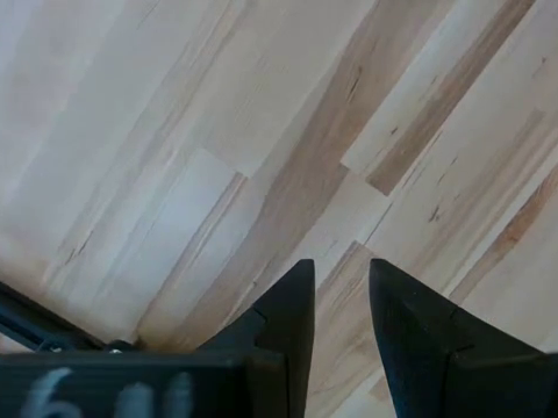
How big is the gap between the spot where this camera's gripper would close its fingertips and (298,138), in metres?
0.177

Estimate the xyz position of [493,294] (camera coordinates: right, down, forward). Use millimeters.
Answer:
(170, 68, 282)

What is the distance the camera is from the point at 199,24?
26.1 centimetres

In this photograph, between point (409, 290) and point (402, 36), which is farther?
point (402, 36)

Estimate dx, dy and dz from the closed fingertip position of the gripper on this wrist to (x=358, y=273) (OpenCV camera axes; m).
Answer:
(0.042, 0.030, 0.177)

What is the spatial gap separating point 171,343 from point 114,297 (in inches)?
2.22

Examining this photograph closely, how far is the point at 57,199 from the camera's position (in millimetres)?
289

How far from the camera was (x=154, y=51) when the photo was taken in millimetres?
266

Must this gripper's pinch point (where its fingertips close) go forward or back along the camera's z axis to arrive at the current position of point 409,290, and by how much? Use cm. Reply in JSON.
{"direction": "back", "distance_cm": 2.7}

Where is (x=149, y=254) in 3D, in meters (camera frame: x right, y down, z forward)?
(-0.097, 0.035, 0.293)

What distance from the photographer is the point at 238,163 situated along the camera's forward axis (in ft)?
0.905

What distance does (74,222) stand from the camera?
11.47 inches

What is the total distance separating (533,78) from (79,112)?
1.055ft

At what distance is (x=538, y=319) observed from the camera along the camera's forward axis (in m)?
0.283

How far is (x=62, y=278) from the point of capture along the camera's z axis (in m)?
0.300

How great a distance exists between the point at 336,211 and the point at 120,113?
0.169 metres

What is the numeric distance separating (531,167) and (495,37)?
0.318ft

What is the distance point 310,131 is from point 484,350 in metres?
0.226

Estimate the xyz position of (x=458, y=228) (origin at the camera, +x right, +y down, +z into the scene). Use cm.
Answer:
(13.6, 1.5, 27.4)

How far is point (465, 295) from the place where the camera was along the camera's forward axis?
283mm

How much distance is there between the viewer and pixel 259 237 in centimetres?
28.5

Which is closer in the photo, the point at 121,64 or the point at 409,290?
the point at 409,290

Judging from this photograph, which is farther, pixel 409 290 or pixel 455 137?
pixel 455 137

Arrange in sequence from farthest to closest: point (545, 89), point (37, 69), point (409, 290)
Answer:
1. point (37, 69)
2. point (545, 89)
3. point (409, 290)

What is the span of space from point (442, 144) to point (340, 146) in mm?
75

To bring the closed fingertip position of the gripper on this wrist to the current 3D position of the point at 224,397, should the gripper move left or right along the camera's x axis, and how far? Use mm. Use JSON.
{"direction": "left", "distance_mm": 25}

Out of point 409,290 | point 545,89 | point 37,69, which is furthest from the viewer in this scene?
point 37,69
